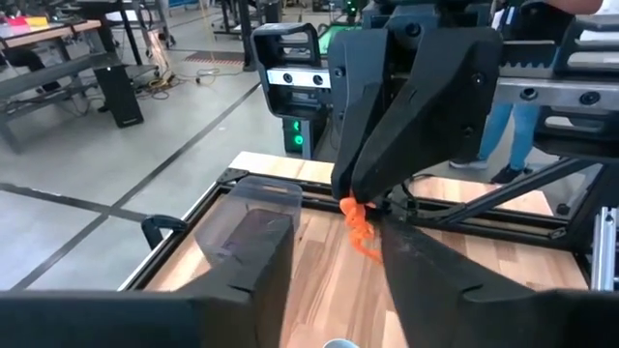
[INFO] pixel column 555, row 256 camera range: 0.56 metres
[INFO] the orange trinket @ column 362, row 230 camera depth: 0.11 metres
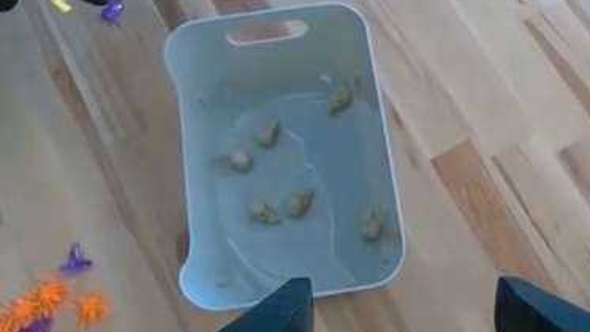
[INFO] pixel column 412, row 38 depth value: 0.43 metres
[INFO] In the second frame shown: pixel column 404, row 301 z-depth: 0.37 metres
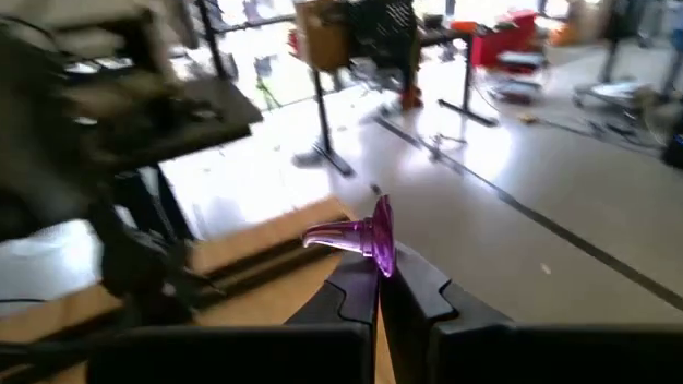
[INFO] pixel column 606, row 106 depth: 2.94 metres
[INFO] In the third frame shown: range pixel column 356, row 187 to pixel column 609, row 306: 1.50 metres
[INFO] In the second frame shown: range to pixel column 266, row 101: 0.43 metres
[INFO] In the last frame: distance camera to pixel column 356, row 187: 2.43 metres
